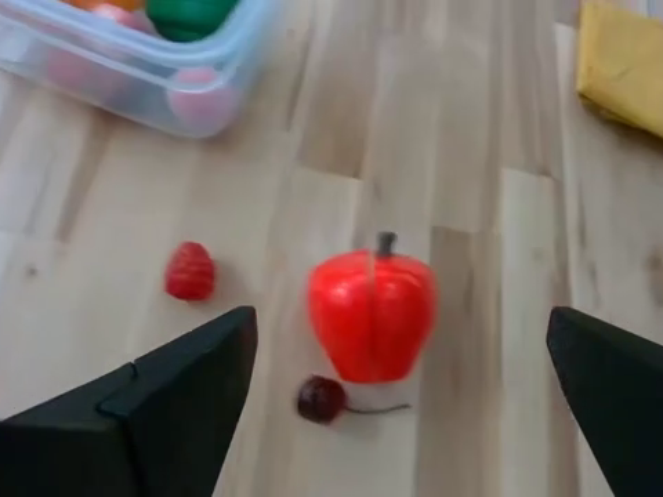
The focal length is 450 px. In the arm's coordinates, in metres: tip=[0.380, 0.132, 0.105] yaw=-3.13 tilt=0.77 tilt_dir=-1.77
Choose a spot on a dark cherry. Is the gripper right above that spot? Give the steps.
Dark cherry: pixel (321, 392)
Spot straight below the gripper: (356, 376)
Offset right in the image ≈ -0.013 m
Offset up in the image ≈ -0.006 m
Image right, in the arm's axes = (cos(yaw), sin(yaw)) = (cos(-3.13), sin(-3.13)) = (-1.000, -0.012)
Image up, in the arm's axes = (-sin(yaw), cos(yaw)) = (0.012, -1.000)
Move = offset right * image right + offset up * image up = -0.013 * (-1.000, -0.012) + (-0.006) * (0.012, -1.000) = (0.013, 0.006) m
Goal = tip + move = (0.380, 0.132) + (0.013, 0.006) = (0.393, 0.138) m
Distance to move = sqrt(0.013^2 + 0.006^2) = 0.014 m
Lined up (within 0.02 m)? 0.014 < 0.02, so yes
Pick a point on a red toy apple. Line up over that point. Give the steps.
Red toy apple: pixel (370, 287)
Spot straight below the gripper: (356, 376)
Offset right in the image ≈ 0.002 m
Offset up in the image ≈ 0.033 m
Image right, in the arm's axes = (cos(yaw), sin(yaw)) = (cos(-3.13), sin(-3.13)) = (-1.000, -0.012)
Image up, in the arm's axes = (-sin(yaw), cos(yaw)) = (0.012, -1.000)
Move = offset right * image right + offset up * image up = 0.002 * (-1.000, -0.012) + 0.033 * (0.012, -1.000) = (-0.002, -0.033) m
Goal = tip + move = (0.380, 0.132) + (-0.002, -0.033) = (0.378, 0.099) m
Distance to move = sqrt((-0.002)^2 + (-0.033)^2) = 0.033 m
Lined up before the move (within 0.02 m)? 0.033 >= 0.02, so no
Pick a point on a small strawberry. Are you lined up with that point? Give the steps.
Small strawberry: pixel (189, 268)
Spot straight below the gripper: (356, 376)
Offset right in the image ≈ -0.074 m
Offset up in the image ≈ 0.047 m
Image right, in the arm's axes = (cos(yaw), sin(yaw)) = (cos(-3.13), sin(-3.13)) = (-1.000, -0.012)
Image up, in the arm's axes = (-sin(yaw), cos(yaw)) = (0.012, -1.000)
Move = offset right * image right + offset up * image up = -0.074 * (-1.000, -0.012) + 0.047 * (0.012, -1.000) = (0.075, -0.046) m
Goal = tip + move = (0.380, 0.132) + (0.075, -0.046) = (0.455, 0.086) m
Distance to move = sqrt(0.075^2 + (-0.046)^2) = 0.088 m
Lined up (within 0.02 m)? 0.088 >= 0.02, so no
